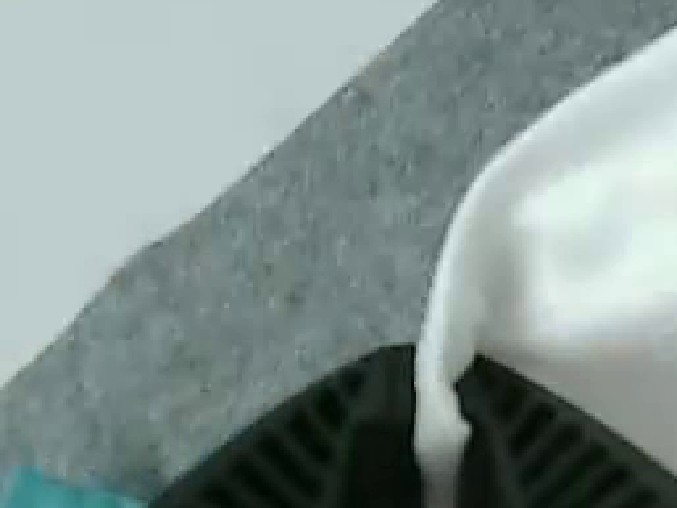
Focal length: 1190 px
Next, the distance between the point at x=399, y=82 and the point at x=428, y=96. [m] 0.014
camera to the point at x=185, y=319 distance pls
[m] 0.361
What's the range from the camera to the point at x=130, y=32? [m] 0.330
